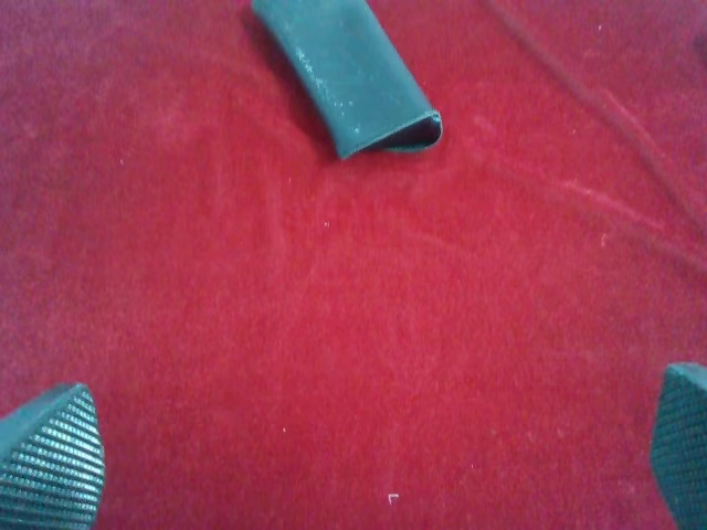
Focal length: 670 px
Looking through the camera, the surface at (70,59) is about 47.5 cm away.
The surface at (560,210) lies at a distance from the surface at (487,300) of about 9.0 cm.
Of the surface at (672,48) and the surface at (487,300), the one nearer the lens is the surface at (487,300).
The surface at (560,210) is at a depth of 45.0 cm.
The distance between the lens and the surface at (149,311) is 38.5 cm.
